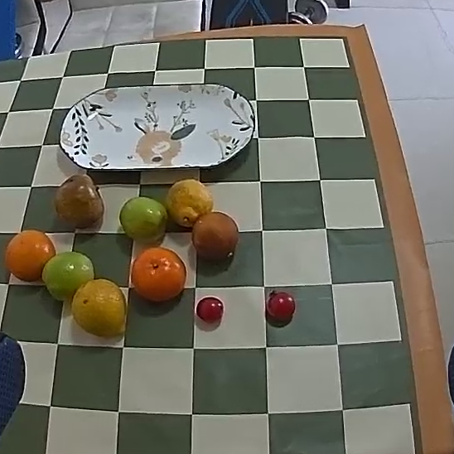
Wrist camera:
Q1. What's the biggest dimension of the empty oval patterned plate? In m, please.
A1. Approx. 0.284 m

Q2. please estimate depth for the empty oval patterned plate
In m, please.
A2. Approx. 0.728 m

